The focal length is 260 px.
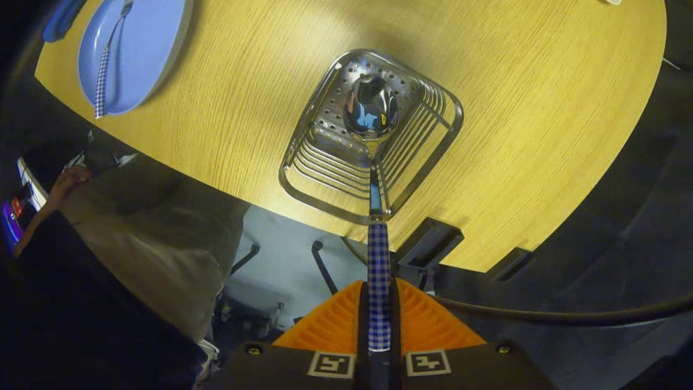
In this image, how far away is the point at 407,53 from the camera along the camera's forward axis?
0.602 feet

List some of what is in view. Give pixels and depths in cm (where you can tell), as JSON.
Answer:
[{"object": "blue plate", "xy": [156, 36]}, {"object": "wire cutlery holder", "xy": [423, 160]}, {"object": "spoon", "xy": [375, 123]}, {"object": "wooden table", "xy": [486, 59], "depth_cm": 17.7}]

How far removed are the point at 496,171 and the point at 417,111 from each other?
0.399 feet

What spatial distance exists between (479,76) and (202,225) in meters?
0.477

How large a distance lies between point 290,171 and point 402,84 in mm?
146

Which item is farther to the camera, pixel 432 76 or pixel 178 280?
pixel 178 280

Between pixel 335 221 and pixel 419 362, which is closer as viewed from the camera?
pixel 419 362

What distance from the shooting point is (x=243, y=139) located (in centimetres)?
24.2

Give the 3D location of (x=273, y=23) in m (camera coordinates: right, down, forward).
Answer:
(-0.070, -0.165, 0.172)

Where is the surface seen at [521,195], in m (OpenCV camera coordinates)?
(0.209, 0.003, 0.265)

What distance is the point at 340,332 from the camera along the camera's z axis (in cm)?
9.2

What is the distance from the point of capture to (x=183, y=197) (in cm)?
43.5

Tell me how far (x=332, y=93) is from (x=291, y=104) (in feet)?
0.137

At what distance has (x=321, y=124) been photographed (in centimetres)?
22.2

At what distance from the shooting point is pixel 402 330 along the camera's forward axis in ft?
0.295

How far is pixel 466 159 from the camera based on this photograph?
24.2 centimetres

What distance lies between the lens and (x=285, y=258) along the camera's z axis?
1.357m
